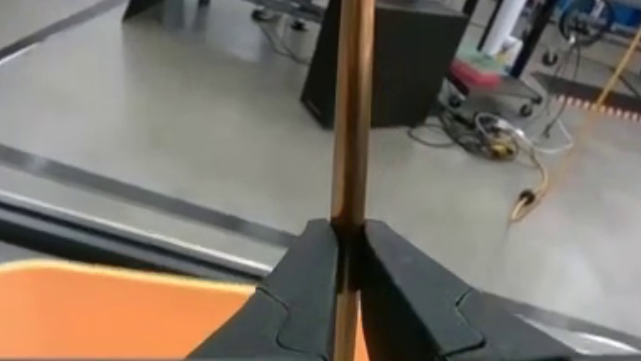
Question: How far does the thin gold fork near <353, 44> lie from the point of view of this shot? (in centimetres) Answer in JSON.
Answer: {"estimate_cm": 9.5}

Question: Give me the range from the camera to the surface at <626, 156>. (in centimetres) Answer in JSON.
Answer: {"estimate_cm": 309.2}

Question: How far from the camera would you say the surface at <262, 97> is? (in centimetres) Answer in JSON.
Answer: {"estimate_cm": 243.9}

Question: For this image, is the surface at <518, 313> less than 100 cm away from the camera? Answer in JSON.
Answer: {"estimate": false}

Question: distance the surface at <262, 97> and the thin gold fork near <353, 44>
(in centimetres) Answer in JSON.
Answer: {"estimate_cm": 238.5}

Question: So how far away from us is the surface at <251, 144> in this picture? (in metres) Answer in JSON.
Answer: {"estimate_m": 2.096}

